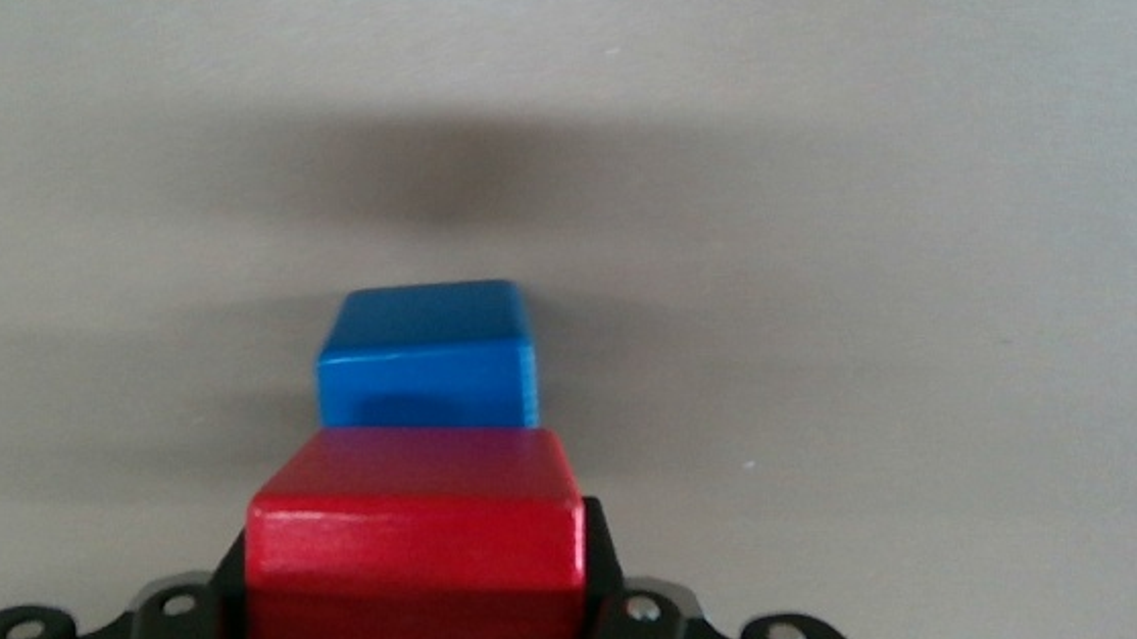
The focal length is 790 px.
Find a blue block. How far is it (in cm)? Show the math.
Pixel: (427, 354)
Endpoints: (319, 354), (533, 354)
Apparent size = 533 − 319 = 214 px
Real size ≈ 4.9 cm
Distance = focal length × real size ÷ apparent size = 790 × 4.9 ÷ 214 = 18.1 cm
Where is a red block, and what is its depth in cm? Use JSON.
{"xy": [415, 576], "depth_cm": 11.7}
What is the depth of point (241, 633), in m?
0.12
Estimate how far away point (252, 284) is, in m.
0.22
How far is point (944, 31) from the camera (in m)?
0.21
